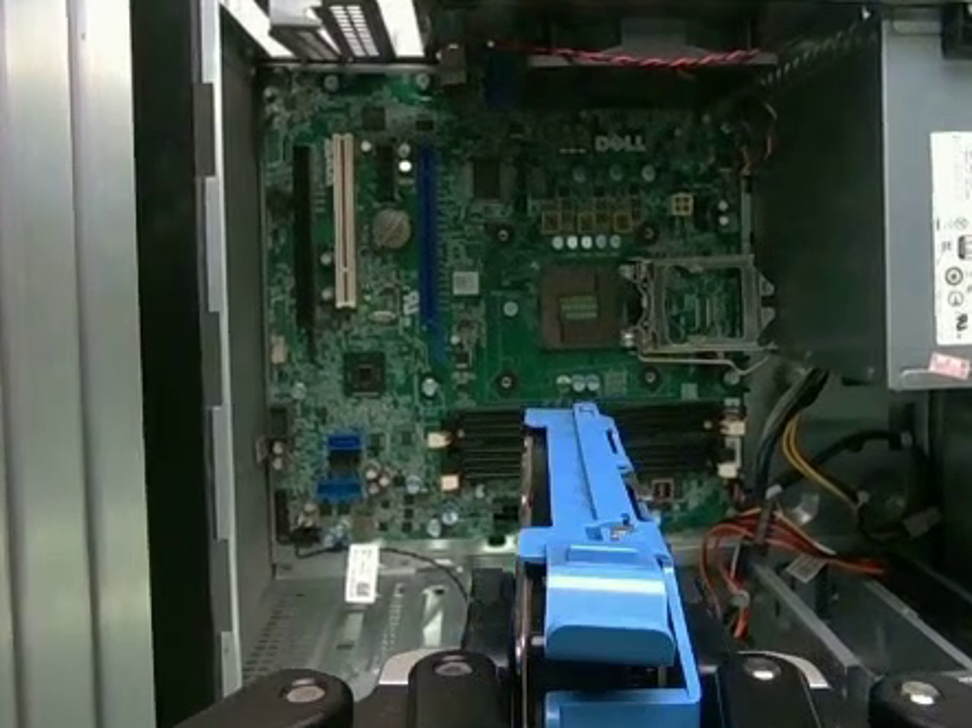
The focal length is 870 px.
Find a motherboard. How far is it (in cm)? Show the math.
Position in the image: (481, 262)
Edge pixels: (269, 307), (765, 297)
Apparent span = √((765 - 269)² + (307 - 297)²) = 496 px
Physical span ≈ 24.7 cm
Distance from the camera = focal length × physical span / apparent span = 870 × 24.7 / 496 = 43.3 cm
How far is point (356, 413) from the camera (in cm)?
43.8
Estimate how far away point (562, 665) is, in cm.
11.9
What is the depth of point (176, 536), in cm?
28.1
